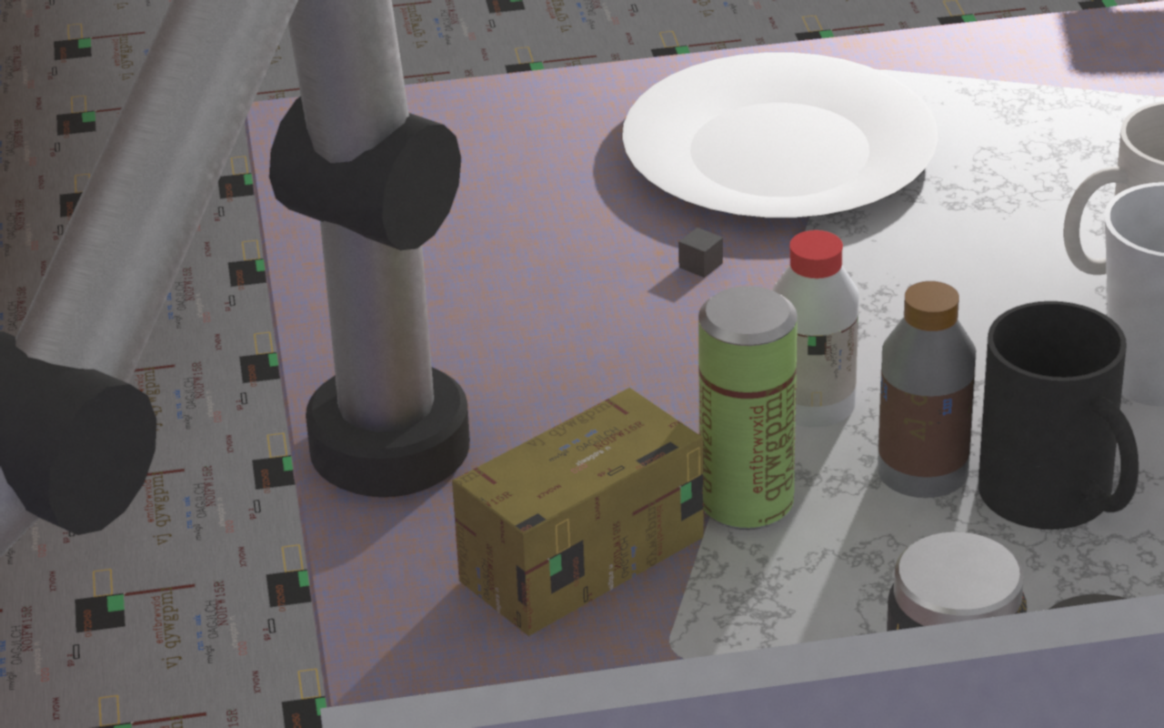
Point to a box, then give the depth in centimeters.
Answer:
(578, 510), 151.2 centimeters

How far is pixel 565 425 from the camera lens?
1564mm

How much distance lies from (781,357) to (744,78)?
483mm

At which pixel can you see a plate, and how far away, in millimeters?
(780, 135), 1930 millimeters

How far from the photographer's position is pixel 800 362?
5.411ft

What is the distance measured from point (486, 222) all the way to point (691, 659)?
877mm

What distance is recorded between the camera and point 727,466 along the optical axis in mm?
1572

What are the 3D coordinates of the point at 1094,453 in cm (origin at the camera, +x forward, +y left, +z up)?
(156.8, -28.0, -4.9)

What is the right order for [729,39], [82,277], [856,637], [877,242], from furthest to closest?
[729,39]
[877,242]
[82,277]
[856,637]

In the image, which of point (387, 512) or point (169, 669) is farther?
point (169, 669)

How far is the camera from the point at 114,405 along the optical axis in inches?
49.87

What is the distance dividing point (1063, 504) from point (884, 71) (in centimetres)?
50.9

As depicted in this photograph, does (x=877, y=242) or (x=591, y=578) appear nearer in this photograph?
(x=591, y=578)

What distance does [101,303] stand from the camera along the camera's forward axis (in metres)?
1.289

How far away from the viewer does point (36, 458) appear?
4.090 ft

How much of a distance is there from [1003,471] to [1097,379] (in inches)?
3.24

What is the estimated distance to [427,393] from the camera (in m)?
1.631

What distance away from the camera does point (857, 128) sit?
1.934 meters

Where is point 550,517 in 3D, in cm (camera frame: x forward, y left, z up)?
(150.0, 1.6, -8.0)
